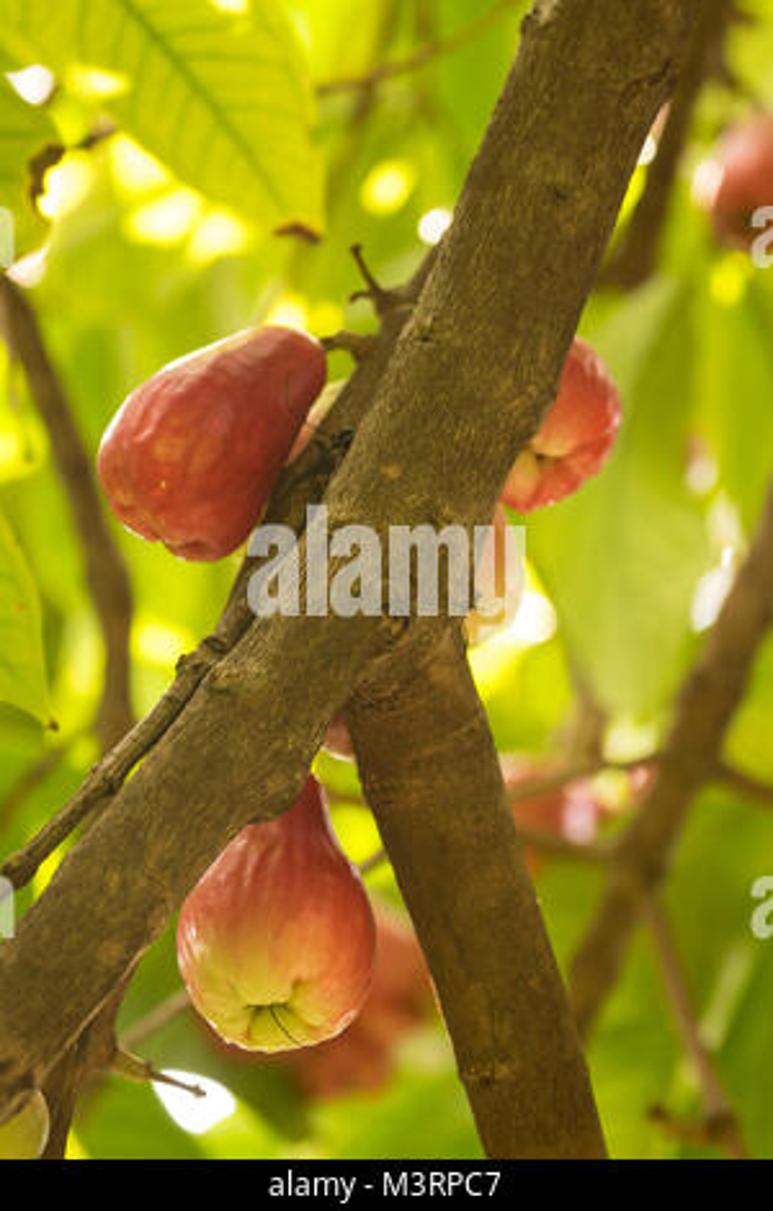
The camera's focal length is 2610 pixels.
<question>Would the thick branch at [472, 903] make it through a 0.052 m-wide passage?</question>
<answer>Yes.</answer>
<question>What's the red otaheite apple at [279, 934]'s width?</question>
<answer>Roughly 0.045 m.</answer>
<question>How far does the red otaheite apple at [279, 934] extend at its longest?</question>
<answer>Roughly 0.064 m.</answer>
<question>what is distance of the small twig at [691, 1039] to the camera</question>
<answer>Roughly 0.863 m.</answer>
